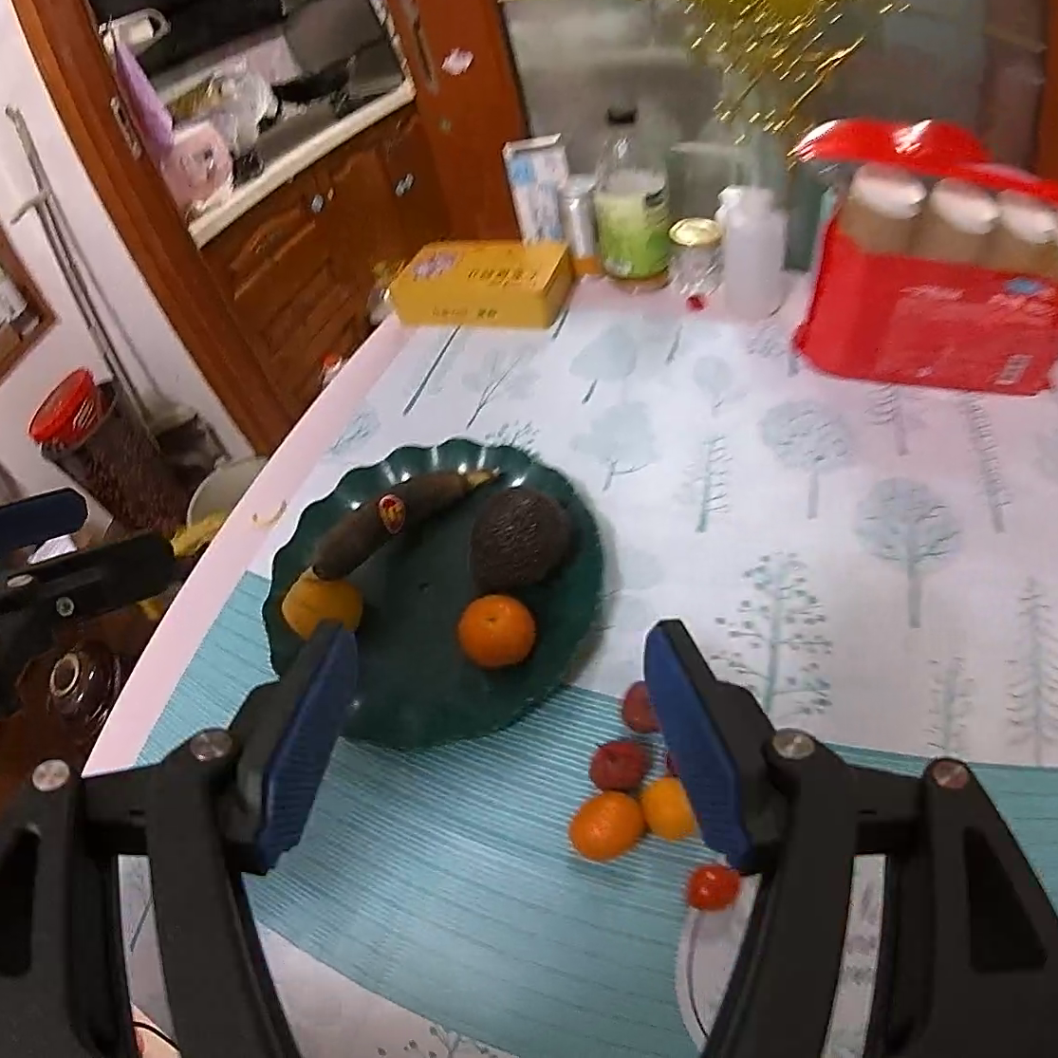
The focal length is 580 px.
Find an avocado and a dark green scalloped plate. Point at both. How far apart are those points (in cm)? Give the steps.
Avocado: at (521, 533), depth ≈ 35.2 cm
Dark green scalloped plate: at (420, 692), depth ≈ 34.6 cm
Offset across the image ≈ 11.9 cm
Depth offset = 35.2 - 34.6 = 0.6 cm
Total distance = √(offset across the image² + depth offset²) = √(11.9² + 0.6²) = 11.9 cm
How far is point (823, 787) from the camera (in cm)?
6.5
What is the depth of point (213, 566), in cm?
45.9
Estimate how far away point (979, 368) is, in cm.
38.0
